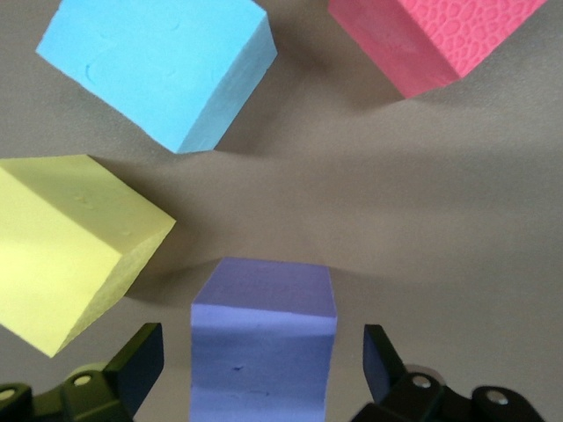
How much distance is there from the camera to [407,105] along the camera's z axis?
0.571ft

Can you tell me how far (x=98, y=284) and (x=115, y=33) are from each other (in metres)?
0.095

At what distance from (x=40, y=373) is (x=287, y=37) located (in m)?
0.255

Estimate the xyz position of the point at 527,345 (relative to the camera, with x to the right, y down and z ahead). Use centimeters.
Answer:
(14.2, 7.7, 19.8)

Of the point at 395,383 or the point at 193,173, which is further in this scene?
the point at 193,173

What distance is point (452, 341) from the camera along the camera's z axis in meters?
0.199

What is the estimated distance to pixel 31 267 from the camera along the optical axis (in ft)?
0.446

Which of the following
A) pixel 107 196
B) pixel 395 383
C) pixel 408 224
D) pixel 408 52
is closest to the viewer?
pixel 395 383

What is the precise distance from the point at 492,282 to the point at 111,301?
0.209m

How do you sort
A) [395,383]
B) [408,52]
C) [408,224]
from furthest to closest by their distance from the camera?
[408,224] → [408,52] → [395,383]

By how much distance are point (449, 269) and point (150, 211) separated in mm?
168

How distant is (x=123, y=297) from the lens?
0.204 metres

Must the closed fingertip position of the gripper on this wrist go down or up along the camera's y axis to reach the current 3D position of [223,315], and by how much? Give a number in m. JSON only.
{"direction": "up", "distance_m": 0.021}

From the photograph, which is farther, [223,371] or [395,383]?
[223,371]

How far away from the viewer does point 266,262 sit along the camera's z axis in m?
0.192

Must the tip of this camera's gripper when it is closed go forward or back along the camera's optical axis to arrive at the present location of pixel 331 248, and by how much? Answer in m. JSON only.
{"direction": "forward", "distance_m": 0.027}

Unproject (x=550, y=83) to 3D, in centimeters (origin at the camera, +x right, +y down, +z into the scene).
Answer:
(13.2, -6.5, 16.8)

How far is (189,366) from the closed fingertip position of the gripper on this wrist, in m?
0.076

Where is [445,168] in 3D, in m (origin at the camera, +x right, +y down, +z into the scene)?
(0.085, -0.025, 0.179)

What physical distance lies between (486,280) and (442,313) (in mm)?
30

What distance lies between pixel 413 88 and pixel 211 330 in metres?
0.138

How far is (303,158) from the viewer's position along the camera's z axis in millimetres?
182

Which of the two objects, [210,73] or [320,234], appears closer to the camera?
[210,73]

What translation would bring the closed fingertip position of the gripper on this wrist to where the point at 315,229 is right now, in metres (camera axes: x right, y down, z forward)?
(0.028, -0.054, 0.026)

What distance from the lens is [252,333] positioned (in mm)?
139

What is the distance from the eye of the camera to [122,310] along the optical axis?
0.206 metres

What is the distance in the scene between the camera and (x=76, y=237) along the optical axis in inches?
5.25
